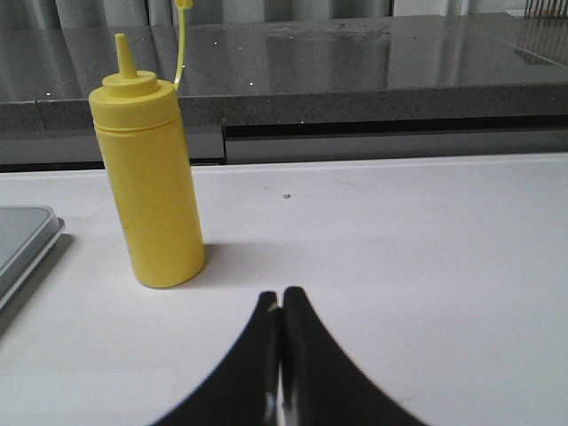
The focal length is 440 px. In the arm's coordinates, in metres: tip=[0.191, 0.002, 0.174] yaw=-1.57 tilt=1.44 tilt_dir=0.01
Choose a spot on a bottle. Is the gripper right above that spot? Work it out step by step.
Bottle: pixel (135, 108)
Going straight down, the gripper lands: below the image
Error right in the image ≈ -0.103 m
Error up in the image ≈ 0.203 m
Image right, in the arm's axes = (cos(yaw), sin(yaw)) = (cos(-1.57), sin(-1.57)) = (0.001, -1.000)
Image up, in the arm's axes = (-sin(yaw), cos(yaw)) = (1.000, 0.001)
Move = error right × image right + error up × image up = -0.103 × (0.001, -1.000) + 0.203 × (1.000, 0.001) = (0.203, 0.103) m
Goal = tip + move = (0.191, 0.002) + (0.203, 0.103) = (0.394, 0.105) m
Distance to move = √(0.203² + 0.103²) = 0.228 m
Lined up (within 0.02 m)? 0.228 ≥ 0.02, so no
